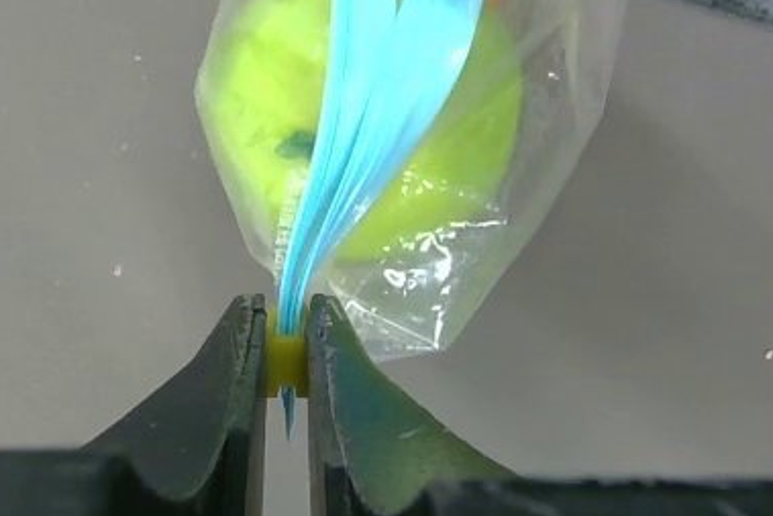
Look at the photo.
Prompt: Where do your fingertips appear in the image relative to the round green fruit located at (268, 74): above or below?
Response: below

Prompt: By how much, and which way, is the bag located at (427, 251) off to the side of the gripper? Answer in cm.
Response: 3.4 centimetres right

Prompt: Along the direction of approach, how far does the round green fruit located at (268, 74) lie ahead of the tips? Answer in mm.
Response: 49 millimetres

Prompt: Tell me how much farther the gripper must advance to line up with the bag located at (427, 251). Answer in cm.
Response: 3.6 centimetres

